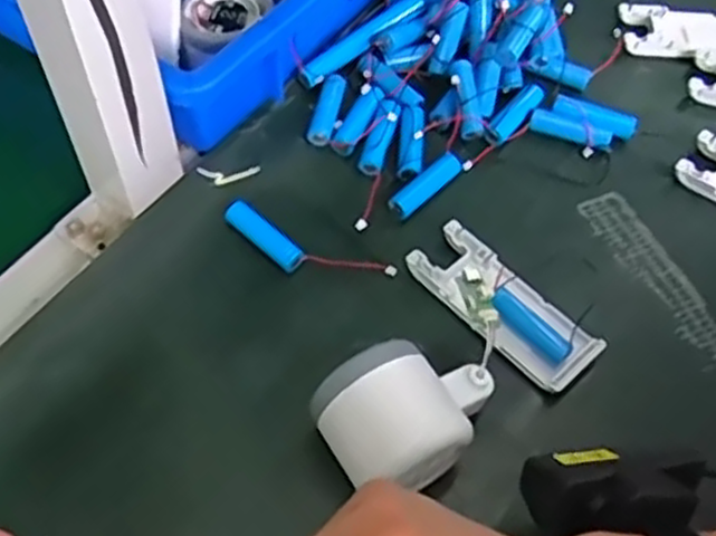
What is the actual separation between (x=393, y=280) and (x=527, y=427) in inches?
4.07

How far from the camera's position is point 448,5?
0.532 metres

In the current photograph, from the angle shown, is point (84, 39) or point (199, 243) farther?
point (199, 243)

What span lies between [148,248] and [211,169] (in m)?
0.062

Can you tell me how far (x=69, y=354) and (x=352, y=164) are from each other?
19.5 centimetres

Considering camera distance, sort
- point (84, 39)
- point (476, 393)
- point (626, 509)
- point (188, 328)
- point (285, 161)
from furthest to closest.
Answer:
point (285, 161), point (188, 328), point (476, 393), point (84, 39), point (626, 509)

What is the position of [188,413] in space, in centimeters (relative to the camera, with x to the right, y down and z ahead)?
(-8.8, 7.6, 42.8)

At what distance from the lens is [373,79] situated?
51.5 cm

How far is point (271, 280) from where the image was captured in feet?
1.497

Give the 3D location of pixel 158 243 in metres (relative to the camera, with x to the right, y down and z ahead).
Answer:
(-0.113, -0.014, 0.459)

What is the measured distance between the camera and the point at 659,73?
548 mm

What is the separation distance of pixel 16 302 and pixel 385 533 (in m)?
0.277

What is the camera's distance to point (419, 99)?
51.0cm

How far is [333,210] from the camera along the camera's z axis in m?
0.471

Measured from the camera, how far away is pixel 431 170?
47.8 centimetres

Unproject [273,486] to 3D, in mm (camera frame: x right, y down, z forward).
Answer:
(-43, 109, 414)

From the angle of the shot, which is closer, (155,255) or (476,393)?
(476,393)

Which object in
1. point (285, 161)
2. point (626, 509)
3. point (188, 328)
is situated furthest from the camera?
point (285, 161)

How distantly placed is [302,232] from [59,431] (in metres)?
0.168

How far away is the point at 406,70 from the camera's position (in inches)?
20.42

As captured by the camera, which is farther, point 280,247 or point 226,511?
point 280,247

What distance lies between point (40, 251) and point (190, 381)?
11.4cm

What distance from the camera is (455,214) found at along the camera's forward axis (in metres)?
0.466
